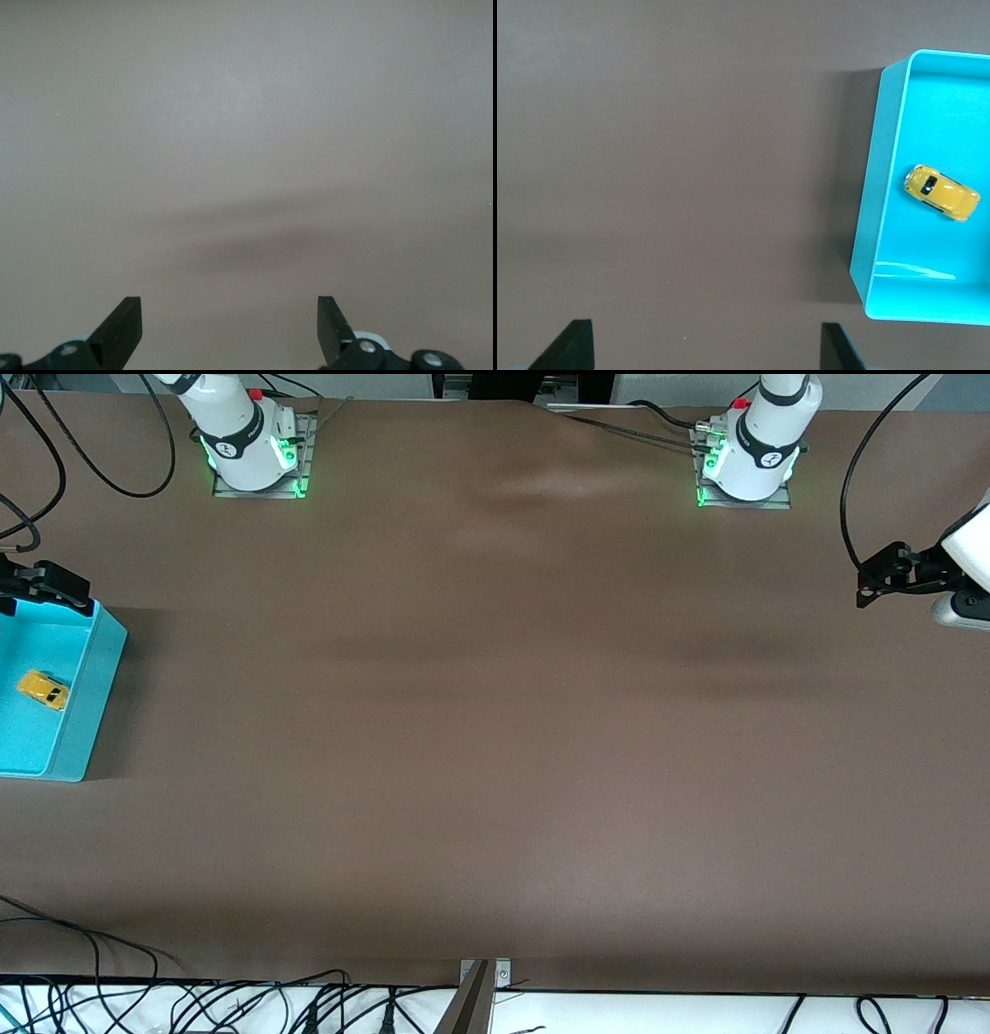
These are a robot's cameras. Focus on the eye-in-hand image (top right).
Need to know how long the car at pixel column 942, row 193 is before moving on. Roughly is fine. around 10 centimetres
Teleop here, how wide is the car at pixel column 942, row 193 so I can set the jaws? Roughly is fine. around 4 centimetres
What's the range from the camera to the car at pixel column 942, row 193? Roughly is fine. around 51 centimetres
